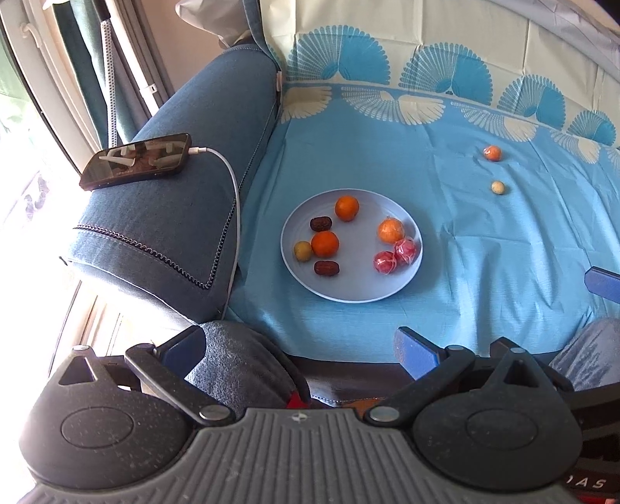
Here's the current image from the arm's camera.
Query: Estimate the camera's range to pixel (291, 275). Tell me briefly.
Result: Close to 38.9 cm.
Query: How far into the scene is pixel (324, 236), counting from the camera? Answer in a sentence.
Result: The camera is 39.8 cm from pixel (324, 236).
Query: How far away from the viewer does pixel (171, 276) sit? Tell me briefly.
Result: Maybe 28.7 cm.
Query: In terms of distance from the camera, does pixel (216, 224) exceed pixel (445, 361)?
Result: yes
Query: Based on this photo, what's the distance between pixel (302, 40) and pixel (291, 275)? Tell me briefly.
Result: Best guess: 59.0 cm.
Query: What depth would a depth sensor at the camera report for pixel (388, 106)? Answer in a sentence.
Result: Its depth is about 63.0 cm.
Query: Report the depth value at pixel (302, 40). Tell me briefly.
Result: Looks like 56.7 cm.
